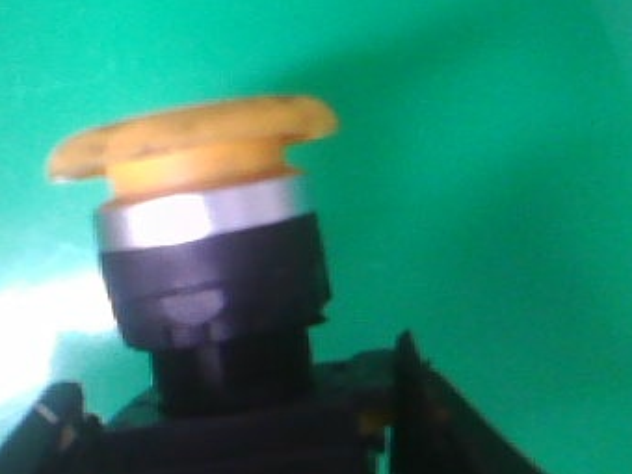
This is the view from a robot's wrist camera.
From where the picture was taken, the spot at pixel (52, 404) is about 10.1 cm away.
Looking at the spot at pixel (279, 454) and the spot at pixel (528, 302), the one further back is the spot at pixel (528, 302).
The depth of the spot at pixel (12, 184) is 16.6 cm.
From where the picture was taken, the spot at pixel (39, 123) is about 16.5 cm away.
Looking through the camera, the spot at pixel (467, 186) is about 16.8 cm away.
